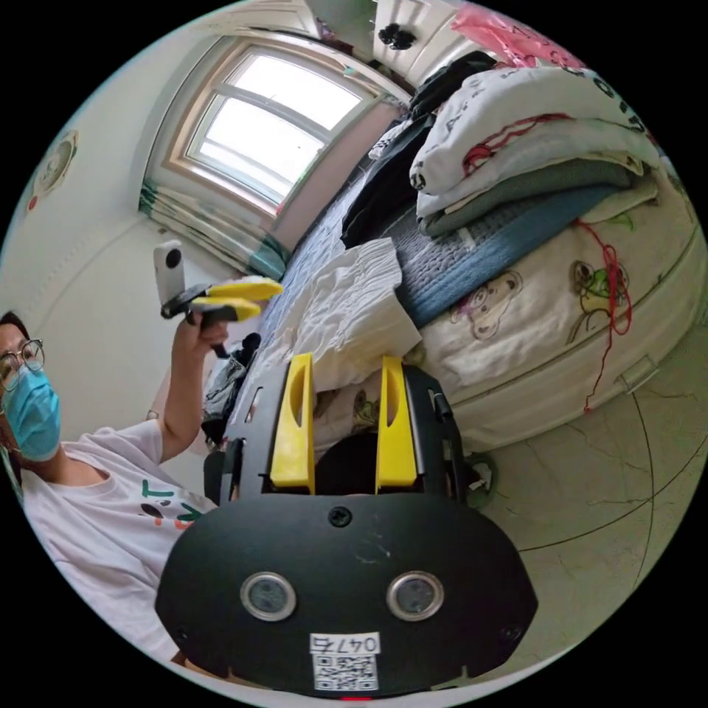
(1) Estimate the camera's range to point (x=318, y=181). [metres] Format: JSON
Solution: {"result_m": 1.55}
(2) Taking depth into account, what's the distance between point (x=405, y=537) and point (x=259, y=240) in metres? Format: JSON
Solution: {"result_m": 2.63}
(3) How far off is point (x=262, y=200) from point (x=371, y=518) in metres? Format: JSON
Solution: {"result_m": 2.72}
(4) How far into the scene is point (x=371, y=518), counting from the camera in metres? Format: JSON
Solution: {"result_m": 0.04}
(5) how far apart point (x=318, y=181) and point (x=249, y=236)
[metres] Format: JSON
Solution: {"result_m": 0.96}
